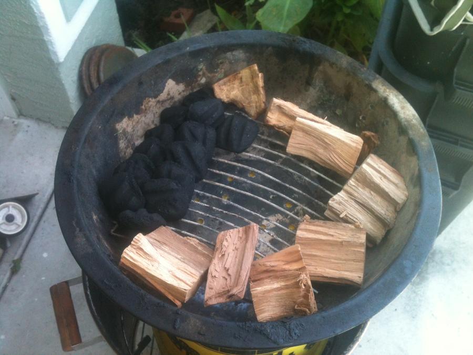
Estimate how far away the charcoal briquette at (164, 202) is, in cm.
51.8
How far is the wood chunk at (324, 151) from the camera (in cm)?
56.8
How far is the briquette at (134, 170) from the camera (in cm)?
52.9
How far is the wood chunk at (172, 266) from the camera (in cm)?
47.0
